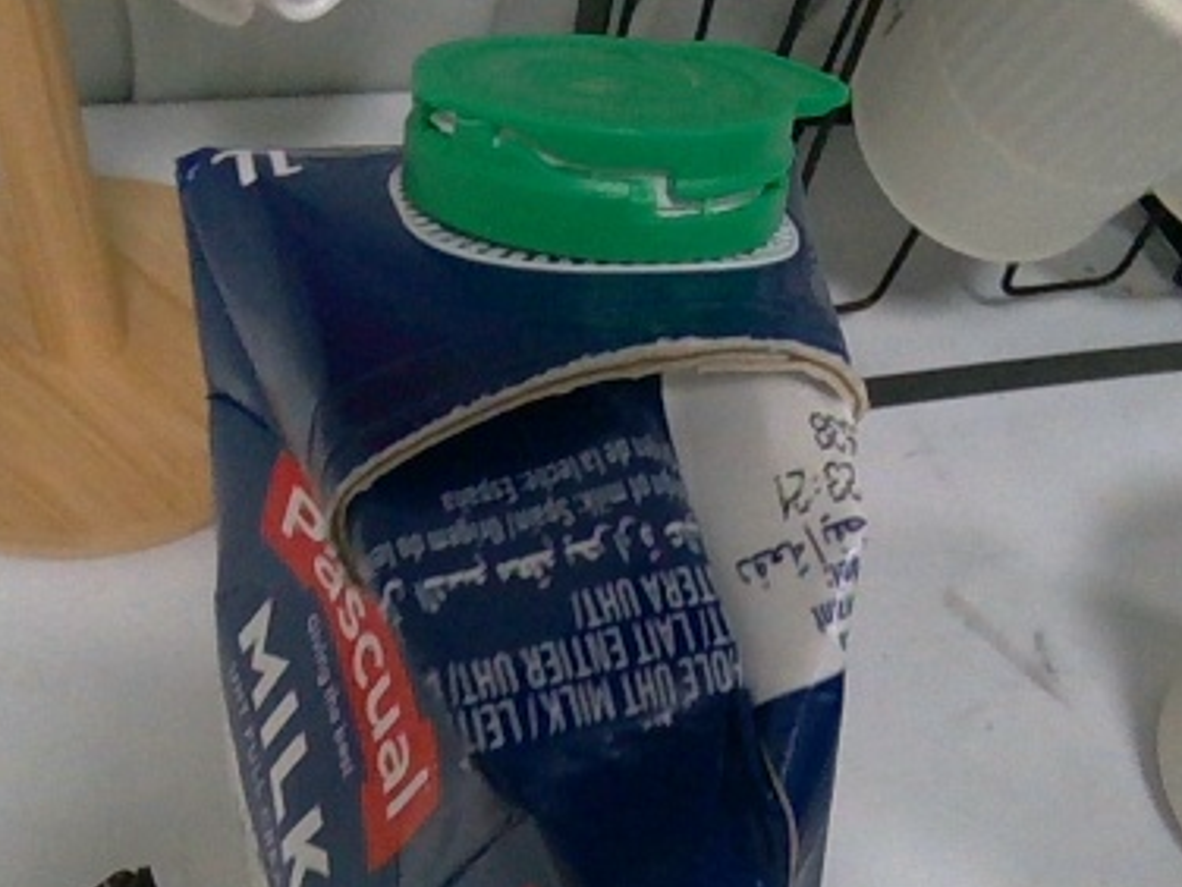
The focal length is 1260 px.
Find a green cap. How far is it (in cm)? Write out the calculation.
Pixel: (586, 146)
Edges: (408, 134), (790, 161)
Span in the image = √((790 − 408)² + (161 − 134)²) = 383 px
Real span ≈ 2.9 cm
Distance from the camera = focal length × real span ÷ span in the image = 1260 × 2.9 ÷ 383 = 9.5 cm
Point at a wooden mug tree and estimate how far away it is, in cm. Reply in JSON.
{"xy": [7, 363], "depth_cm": 31.1}
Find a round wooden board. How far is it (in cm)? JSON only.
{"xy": [14, 445], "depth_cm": 29.9}
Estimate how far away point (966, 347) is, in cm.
37.9
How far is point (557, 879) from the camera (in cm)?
8.2
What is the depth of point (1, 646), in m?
0.286
